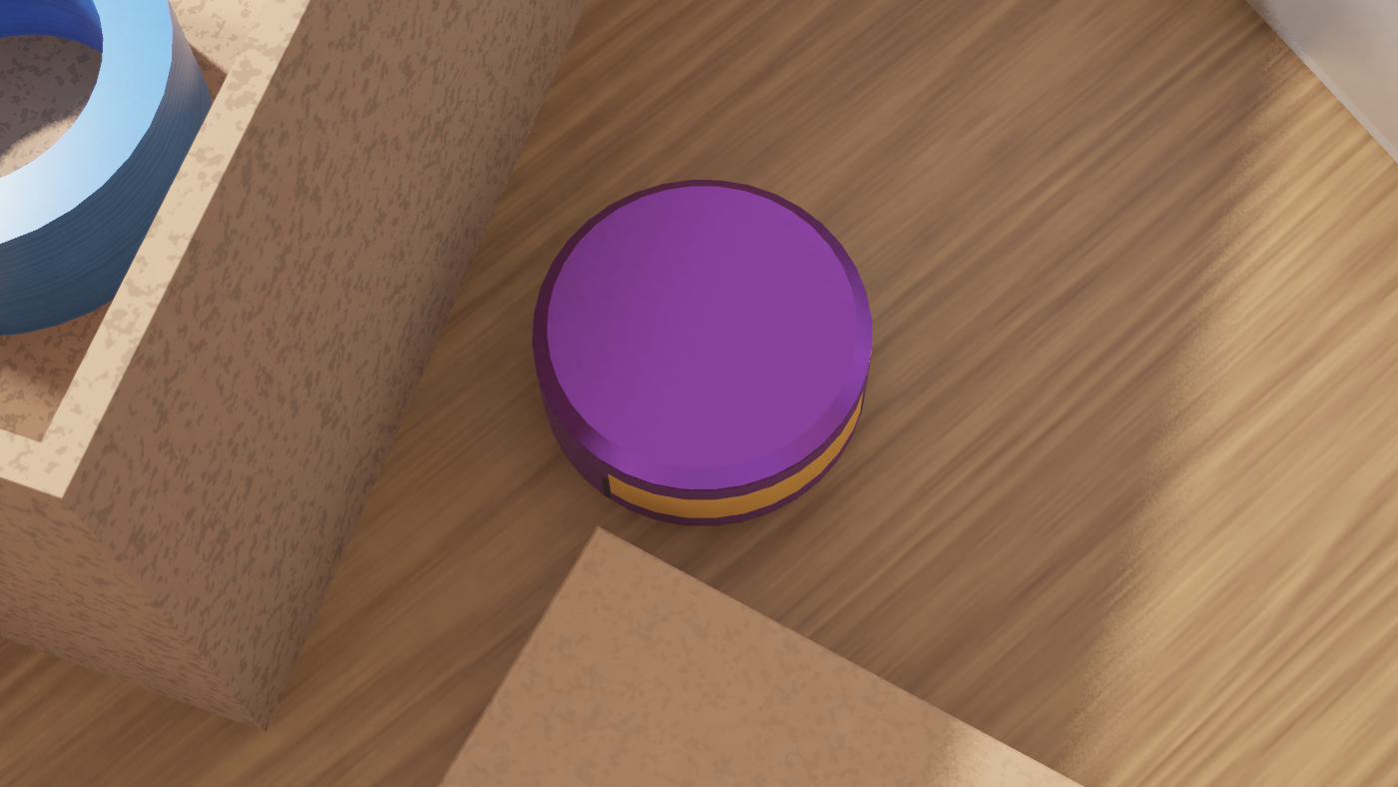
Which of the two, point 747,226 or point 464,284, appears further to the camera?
point 464,284

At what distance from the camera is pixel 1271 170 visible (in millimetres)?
574

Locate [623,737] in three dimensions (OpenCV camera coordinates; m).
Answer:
(-0.018, 0.080, 0.489)

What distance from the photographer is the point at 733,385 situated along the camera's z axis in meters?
0.51

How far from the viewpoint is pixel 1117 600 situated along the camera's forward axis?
0.53 meters

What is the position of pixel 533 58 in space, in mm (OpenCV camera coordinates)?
(-44, -90, 563)

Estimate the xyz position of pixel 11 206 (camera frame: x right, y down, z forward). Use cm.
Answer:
(-17.0, -4.6, 51.8)

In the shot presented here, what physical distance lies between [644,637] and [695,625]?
0.041 ft

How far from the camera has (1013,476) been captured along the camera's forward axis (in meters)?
0.54

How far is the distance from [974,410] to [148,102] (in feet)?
0.74

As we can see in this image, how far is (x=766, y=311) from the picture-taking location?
521mm

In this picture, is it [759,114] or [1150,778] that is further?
[759,114]

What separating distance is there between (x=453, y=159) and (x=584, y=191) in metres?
0.06

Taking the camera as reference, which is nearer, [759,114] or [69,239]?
[69,239]

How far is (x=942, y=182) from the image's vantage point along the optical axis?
22.59 inches

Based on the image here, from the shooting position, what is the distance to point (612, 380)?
0.52m

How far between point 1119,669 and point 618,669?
0.413ft

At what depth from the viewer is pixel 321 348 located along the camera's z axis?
468 millimetres

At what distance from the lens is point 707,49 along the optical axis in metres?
0.59

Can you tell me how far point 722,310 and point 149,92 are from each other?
0.15m

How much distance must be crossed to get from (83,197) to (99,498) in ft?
0.54
